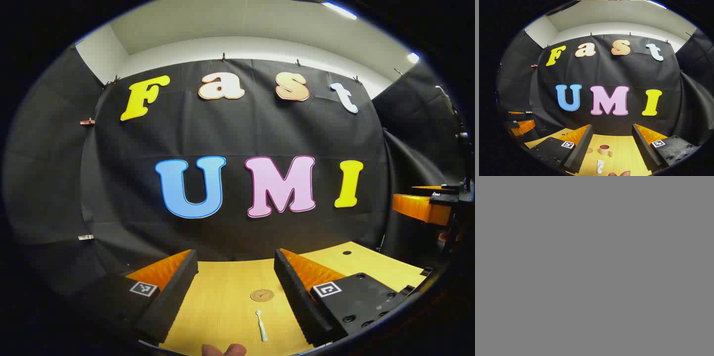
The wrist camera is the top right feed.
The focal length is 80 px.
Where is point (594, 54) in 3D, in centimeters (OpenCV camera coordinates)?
(-3.4, -37.7, 72.9)

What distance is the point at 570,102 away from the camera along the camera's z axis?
0.774 metres

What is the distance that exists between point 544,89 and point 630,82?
98.3cm

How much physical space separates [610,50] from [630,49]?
20.2cm

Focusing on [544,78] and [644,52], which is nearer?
[644,52]

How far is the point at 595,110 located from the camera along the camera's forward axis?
0.712 metres

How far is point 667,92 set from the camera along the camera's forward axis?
0.541 metres

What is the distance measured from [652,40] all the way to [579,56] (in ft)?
2.865

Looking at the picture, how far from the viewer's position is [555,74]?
0.798 meters

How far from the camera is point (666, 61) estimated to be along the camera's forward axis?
0.548m

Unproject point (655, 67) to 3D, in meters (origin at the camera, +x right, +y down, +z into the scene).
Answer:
(0.566, -0.235, 0.582)

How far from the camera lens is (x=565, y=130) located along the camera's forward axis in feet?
2.871

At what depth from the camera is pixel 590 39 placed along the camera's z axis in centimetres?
75.6

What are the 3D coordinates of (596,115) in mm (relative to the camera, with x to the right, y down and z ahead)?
(-9, 296, 714)

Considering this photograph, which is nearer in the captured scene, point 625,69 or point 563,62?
point 625,69

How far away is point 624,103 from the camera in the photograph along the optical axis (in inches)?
25.64

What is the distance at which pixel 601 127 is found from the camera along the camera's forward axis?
719 mm

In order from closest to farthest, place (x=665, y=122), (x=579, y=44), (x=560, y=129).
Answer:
(x=665, y=122) → (x=579, y=44) → (x=560, y=129)

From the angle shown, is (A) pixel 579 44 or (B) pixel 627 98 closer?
(B) pixel 627 98

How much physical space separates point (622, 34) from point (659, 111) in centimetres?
108.2

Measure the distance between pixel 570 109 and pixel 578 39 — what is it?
926 mm

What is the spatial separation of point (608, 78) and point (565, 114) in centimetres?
66.9

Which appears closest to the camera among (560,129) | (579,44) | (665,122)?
(665,122)
